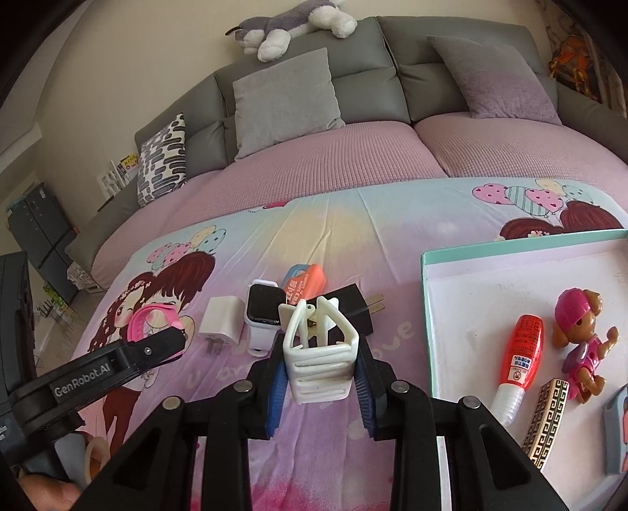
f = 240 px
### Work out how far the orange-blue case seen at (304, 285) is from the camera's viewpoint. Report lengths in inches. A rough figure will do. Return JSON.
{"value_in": 8}

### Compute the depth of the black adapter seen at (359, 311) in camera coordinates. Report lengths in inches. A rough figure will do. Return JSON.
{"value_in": 6}

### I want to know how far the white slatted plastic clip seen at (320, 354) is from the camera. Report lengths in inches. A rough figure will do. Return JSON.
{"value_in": 4}

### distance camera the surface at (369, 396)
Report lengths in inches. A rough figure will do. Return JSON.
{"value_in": 3}

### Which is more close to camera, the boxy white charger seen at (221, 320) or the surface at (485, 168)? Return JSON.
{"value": "boxy white charger seen at (221, 320)"}

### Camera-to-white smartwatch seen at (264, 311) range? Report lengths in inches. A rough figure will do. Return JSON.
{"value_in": 7}

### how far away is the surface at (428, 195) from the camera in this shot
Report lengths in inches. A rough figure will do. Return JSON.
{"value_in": 11}

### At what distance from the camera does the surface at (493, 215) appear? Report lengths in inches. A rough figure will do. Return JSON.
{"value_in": 8}

